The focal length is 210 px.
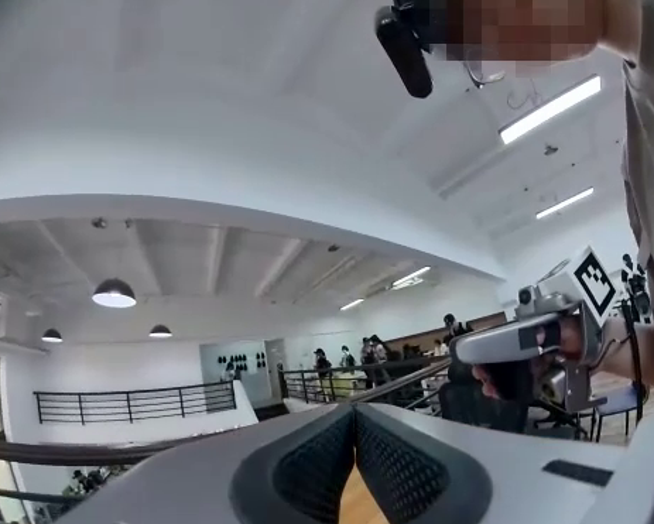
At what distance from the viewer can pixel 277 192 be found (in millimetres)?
1360

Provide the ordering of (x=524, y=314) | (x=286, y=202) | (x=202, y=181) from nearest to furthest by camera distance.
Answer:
(x=524, y=314)
(x=202, y=181)
(x=286, y=202)

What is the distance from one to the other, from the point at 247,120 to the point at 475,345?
1.993 meters

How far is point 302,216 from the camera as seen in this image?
137.5cm

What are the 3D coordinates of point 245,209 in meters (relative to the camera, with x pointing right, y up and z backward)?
(-0.458, 0.297, -1.185)

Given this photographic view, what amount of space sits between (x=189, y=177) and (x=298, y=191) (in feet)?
2.215

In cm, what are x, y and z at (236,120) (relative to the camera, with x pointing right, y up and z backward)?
(-70.2, 108.5, -148.9)

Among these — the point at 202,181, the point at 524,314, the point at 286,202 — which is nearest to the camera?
the point at 524,314

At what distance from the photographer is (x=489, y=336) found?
15.6 centimetres

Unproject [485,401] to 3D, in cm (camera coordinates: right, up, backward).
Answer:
(78.8, -68.9, -74.3)

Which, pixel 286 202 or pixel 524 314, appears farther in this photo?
pixel 286 202

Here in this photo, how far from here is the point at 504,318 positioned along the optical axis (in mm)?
3821

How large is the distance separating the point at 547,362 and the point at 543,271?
5512 millimetres

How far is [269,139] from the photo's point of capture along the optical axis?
1577mm

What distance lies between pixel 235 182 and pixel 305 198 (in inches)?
18.27

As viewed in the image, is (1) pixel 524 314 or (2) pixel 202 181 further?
(2) pixel 202 181

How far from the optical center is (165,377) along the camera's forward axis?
13.538ft

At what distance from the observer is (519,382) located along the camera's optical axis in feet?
0.500

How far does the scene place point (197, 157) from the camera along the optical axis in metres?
1.170

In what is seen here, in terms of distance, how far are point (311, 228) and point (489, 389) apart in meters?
1.372

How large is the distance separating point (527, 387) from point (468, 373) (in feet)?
3.239

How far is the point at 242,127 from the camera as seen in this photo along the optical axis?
148.3 cm
